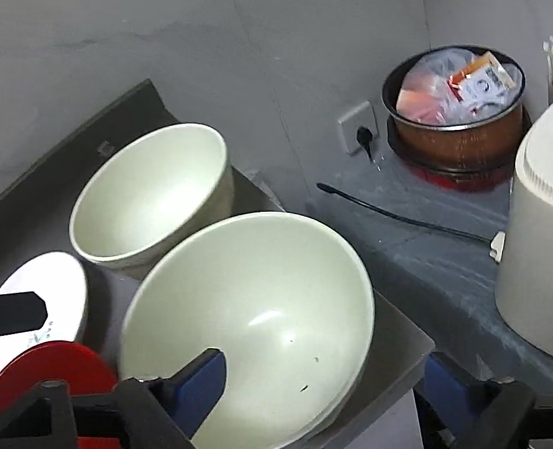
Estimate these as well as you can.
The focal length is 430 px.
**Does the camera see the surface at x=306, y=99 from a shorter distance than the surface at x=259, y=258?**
no

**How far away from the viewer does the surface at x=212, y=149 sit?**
roughly 0.36 m

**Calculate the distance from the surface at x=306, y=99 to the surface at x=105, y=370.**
roughly 0.60 m

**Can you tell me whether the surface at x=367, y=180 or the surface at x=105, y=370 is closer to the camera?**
the surface at x=105, y=370

